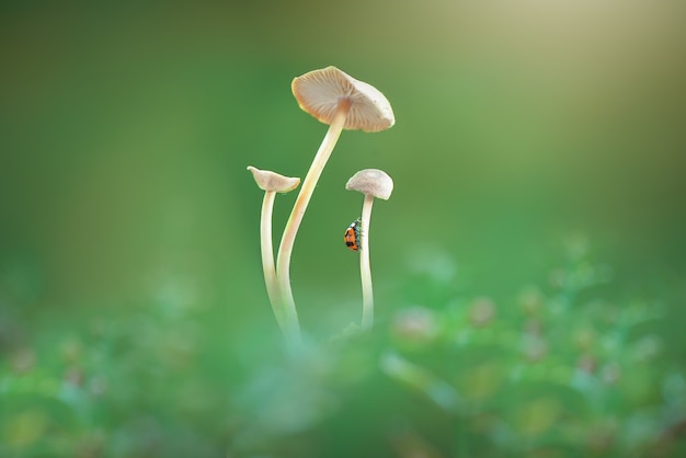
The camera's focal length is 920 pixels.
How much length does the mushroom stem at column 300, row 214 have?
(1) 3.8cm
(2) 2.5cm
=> (1) 3.8cm
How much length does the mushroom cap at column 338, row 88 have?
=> 1.7cm
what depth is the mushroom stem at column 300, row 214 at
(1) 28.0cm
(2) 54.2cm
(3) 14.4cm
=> (3) 14.4cm
